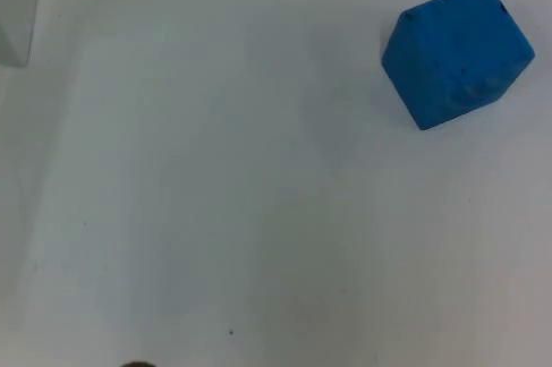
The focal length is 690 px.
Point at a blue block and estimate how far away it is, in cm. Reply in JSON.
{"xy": [457, 49], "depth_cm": 34.9}
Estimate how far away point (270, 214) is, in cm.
38.0
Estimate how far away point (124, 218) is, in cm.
38.4
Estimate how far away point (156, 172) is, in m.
0.39
